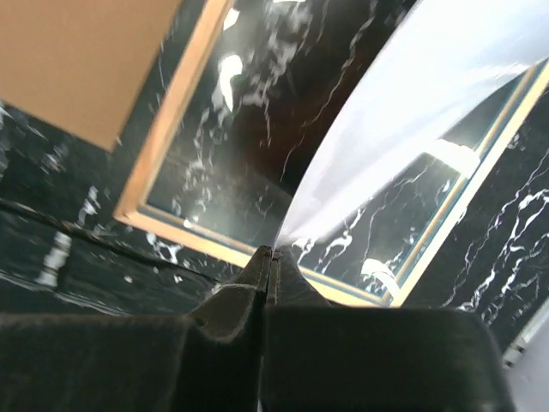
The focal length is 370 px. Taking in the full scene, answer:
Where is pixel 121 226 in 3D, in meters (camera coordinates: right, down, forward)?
(-0.152, 0.020, 0.377)

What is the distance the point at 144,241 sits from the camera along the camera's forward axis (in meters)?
0.386

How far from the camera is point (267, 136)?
14.54 inches

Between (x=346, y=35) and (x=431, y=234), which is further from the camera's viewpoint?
(x=431, y=234)

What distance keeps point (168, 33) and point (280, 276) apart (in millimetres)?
291

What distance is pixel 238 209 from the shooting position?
1.281 feet

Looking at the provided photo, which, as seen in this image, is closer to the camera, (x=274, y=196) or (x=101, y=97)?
(x=101, y=97)

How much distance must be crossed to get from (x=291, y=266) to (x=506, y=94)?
15.73 inches

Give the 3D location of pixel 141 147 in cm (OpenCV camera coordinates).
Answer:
(-12.4, -5.5, 35.4)

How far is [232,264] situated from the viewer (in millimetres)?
410

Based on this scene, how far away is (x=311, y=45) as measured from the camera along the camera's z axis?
347 millimetres

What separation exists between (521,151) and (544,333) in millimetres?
325

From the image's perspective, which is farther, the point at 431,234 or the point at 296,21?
the point at 431,234

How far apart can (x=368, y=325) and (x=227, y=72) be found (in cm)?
34.3

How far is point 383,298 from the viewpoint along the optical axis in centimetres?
45.3

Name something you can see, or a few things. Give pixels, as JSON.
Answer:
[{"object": "white sheet", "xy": [425, 112]}]

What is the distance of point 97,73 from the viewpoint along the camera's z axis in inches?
12.79

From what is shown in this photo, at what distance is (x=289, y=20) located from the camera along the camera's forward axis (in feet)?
1.106
